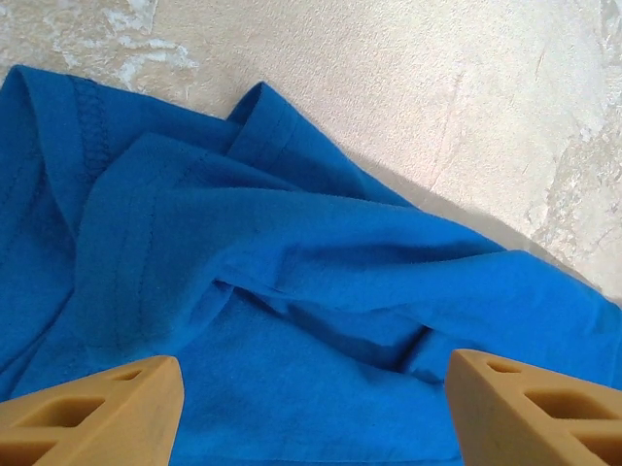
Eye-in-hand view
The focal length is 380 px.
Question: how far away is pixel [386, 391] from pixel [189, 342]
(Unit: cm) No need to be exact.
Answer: The real-world distance between pixel [189, 342] and pixel [386, 391] is approximately 12 cm.

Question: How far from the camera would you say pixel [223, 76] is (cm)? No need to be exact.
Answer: From the lens, pixel [223, 76] is about 14 cm away.

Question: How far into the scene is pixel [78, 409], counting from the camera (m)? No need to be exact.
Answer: Pixel [78, 409] appears at a camera distance of 0.07 m.

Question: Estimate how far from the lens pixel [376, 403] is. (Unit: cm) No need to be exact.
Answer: Pixel [376, 403] is at a depth of 20 cm.

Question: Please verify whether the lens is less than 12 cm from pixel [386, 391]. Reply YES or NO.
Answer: NO

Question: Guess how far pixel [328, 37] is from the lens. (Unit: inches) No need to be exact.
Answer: Pixel [328, 37] sits 6 in from the camera.

